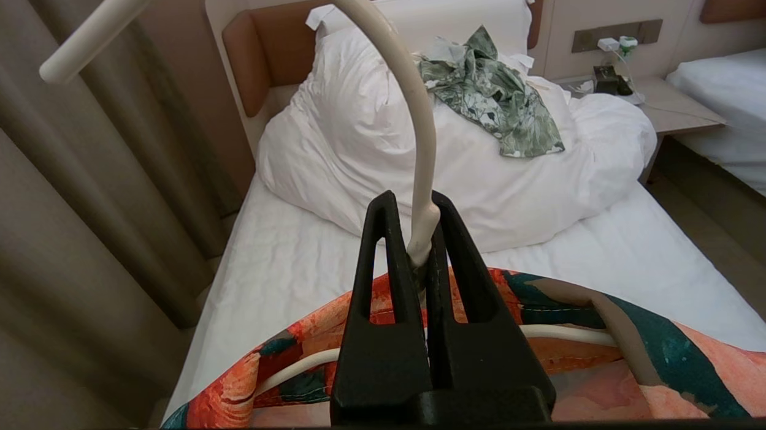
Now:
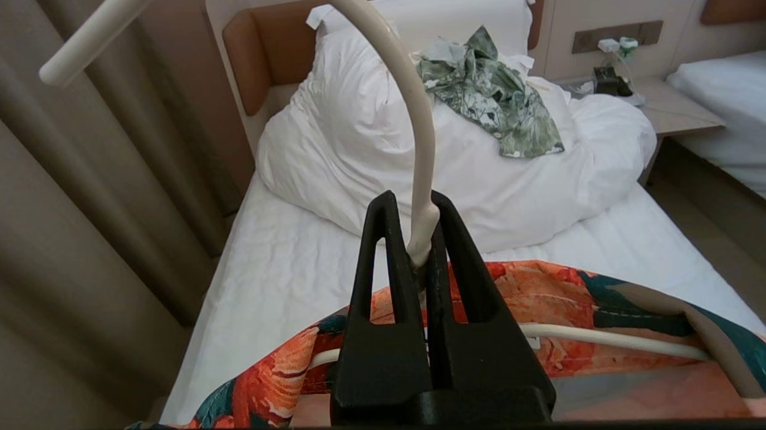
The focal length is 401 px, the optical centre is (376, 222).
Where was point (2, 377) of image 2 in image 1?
[4, 379]
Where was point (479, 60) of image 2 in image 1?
[479, 60]
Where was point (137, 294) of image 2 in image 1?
[138, 296]
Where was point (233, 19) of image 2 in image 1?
[232, 20]
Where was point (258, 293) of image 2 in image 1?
[259, 294]
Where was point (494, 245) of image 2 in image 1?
[495, 245]
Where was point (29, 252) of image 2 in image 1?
[30, 255]
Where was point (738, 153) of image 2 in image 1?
[738, 151]
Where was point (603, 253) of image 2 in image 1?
[604, 253]
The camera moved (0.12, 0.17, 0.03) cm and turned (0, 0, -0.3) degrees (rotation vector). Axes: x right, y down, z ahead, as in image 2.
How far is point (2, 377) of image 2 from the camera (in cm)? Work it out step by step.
Same point in image 1: (4, 379)
Lens distortion: small
Without the rotation = (4, 379) rotated by (0, 0, 0.3) degrees = (3, 377)
Parallax in x = 3 - 2 = 1 px, too small to triangulate
Depth ≈ 81.4 cm
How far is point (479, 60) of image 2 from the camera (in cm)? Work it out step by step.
Same point in image 1: (479, 60)
Lens distortion: small
Without the rotation = (479, 60) rotated by (0, 0, 0.3) degrees = (480, 61)
Parallax in x = 480 - 479 = 1 px, too small to triangulate
Depth ≈ 96.2 cm
